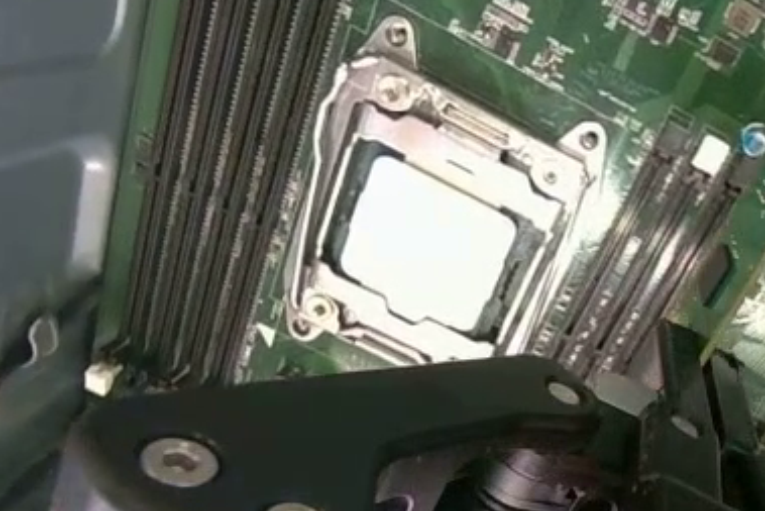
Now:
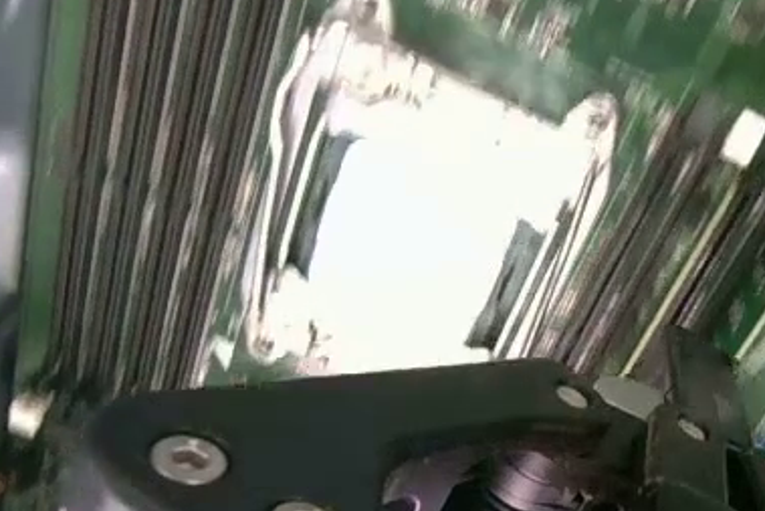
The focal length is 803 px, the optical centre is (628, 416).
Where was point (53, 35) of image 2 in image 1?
[144, 60]
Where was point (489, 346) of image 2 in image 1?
[491, 339]
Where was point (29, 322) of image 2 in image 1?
[108, 299]
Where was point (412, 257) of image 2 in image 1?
[428, 254]
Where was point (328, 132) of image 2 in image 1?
[360, 144]
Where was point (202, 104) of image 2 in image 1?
[259, 118]
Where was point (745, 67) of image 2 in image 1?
[718, 96]
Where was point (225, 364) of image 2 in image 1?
[268, 343]
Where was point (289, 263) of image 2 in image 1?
[324, 257]
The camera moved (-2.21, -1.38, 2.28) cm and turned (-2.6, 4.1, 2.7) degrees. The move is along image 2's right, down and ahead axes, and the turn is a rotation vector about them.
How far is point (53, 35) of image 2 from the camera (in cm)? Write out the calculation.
Same point in image 1: (144, 60)
Lens distortion: too large to triangulate
Depth ≈ 17.6 cm
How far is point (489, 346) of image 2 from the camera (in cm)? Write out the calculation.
Same point in image 1: (491, 339)
Lens distortion: small
Without the rotation = (491, 339) rotated by (2.6, -4.1, -2.7) degrees = (426, 309)
Shift in x = 426 - 489 = -63 px
Pixels from centre = 426 - 628 = -202 px
Depth = (focal length * move right - pixels from centre * move ahead) / shift = (803 * (-2.21) - (-202) * 2.28) / (-63) = (-1774.63 - (-460.56)) / (-63) = -1314.07 / (-63) = 20.9 cm
